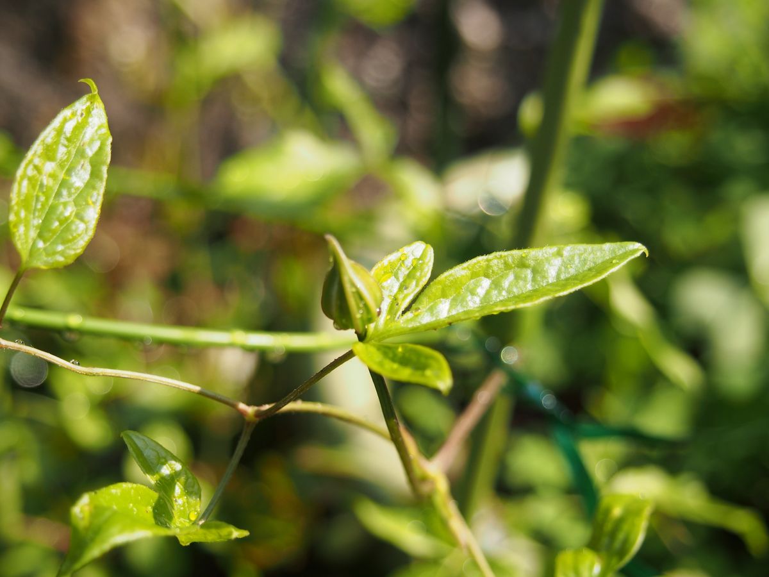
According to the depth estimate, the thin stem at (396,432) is 19.3 centimetres from the camera.
